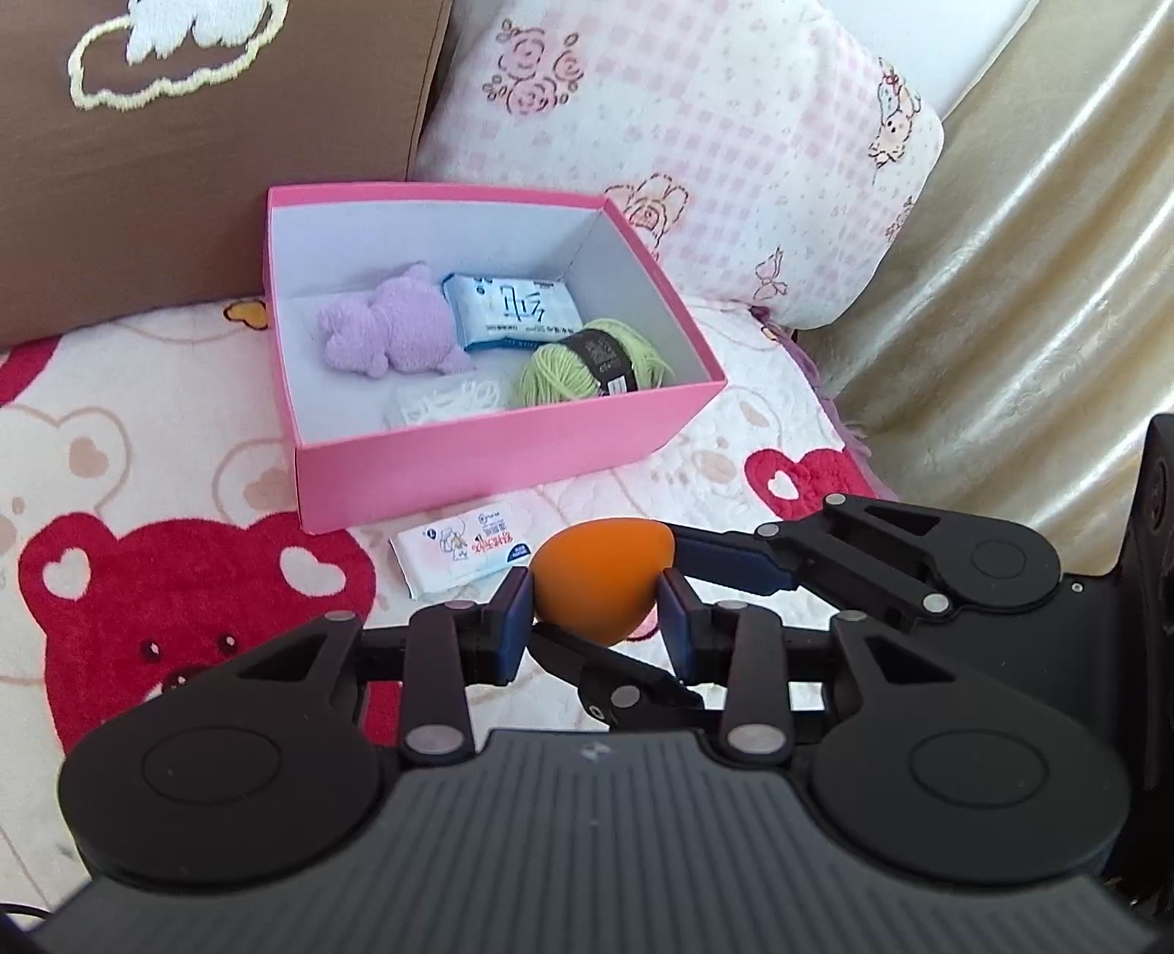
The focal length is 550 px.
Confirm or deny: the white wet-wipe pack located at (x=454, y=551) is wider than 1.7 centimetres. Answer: Yes
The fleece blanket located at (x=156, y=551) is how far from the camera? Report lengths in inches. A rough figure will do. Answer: That's 10 inches.
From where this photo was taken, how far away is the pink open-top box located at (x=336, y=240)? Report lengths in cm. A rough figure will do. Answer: Estimated at 35 centimetres.
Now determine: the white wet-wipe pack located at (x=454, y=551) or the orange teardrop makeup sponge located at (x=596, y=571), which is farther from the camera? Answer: The farther one is the white wet-wipe pack.
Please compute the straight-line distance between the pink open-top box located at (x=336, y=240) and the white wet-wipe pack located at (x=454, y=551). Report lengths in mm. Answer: About 241 millimetres, straight-line.
